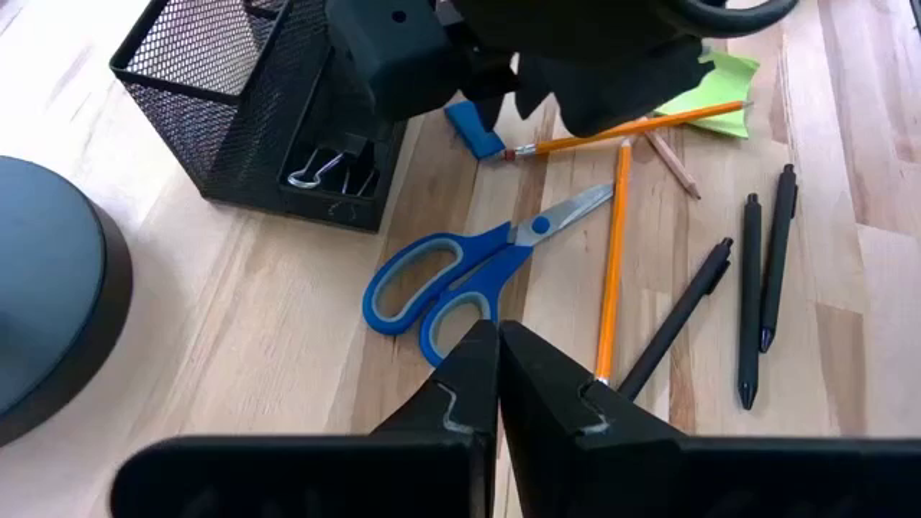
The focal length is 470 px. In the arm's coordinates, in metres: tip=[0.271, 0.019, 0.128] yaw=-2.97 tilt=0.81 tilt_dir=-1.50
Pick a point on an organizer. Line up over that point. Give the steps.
Organizer: at (259, 107)
Where the gripper would land: (454, 422)
Error right in the picture ≈ -0.098 m
Error up in the picture ≈ 0.127 m
Picture right, in the arm's axes = (cos(yaw), sin(yaw)) = (cos(-2.97), sin(-2.97)) = (-0.985, -0.171)
Picture up, in the arm's axes = (-sin(yaw), cos(yaw)) = (0.171, -0.985)
Move = error right * picture right + error up * picture up = -0.098 * (-0.985, -0.171) + 0.127 * (0.171, -0.985) = (0.118, -0.108) m
Goal = tip + move = (0.271, 0.019) + (0.118, -0.108) = (0.389, -0.089) m
Length of the move = sqrt(0.118^2 + (-0.108)^2) = 0.160 m
Lined up to begin with (within 0.02 m)? 0.160 >= 0.02, so no
